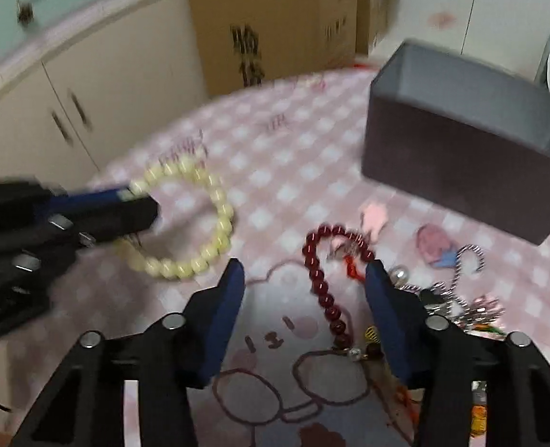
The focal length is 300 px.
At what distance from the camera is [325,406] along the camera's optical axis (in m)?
0.12

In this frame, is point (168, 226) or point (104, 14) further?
point (104, 14)

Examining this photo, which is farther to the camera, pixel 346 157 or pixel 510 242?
pixel 346 157

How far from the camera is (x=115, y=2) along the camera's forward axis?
607 millimetres

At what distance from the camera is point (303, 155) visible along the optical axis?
0.21m

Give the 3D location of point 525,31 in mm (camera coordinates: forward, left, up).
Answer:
(680, -1016, 760)

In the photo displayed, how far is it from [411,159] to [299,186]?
0.239 ft

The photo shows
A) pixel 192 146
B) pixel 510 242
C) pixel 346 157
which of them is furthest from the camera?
pixel 192 146

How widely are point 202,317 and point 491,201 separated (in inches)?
6.46

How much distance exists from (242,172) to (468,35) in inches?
51.39

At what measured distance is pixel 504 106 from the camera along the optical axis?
16.4cm

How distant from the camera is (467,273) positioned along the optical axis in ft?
0.46

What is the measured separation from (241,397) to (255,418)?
0.040ft

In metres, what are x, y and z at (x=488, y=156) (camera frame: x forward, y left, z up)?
(0.122, -0.111, 0.032)

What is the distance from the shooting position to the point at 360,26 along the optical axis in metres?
0.86

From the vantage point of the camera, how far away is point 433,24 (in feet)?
3.04

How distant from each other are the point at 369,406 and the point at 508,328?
0.281 feet

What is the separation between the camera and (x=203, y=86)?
0.98 metres

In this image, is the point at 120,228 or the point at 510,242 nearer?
the point at 120,228

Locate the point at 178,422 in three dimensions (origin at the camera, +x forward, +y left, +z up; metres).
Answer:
(0.049, 0.021, -0.042)

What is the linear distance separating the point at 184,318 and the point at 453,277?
136 millimetres

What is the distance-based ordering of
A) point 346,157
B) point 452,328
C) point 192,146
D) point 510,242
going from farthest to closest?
point 192,146 > point 346,157 > point 510,242 > point 452,328

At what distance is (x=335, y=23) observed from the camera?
0.67 metres
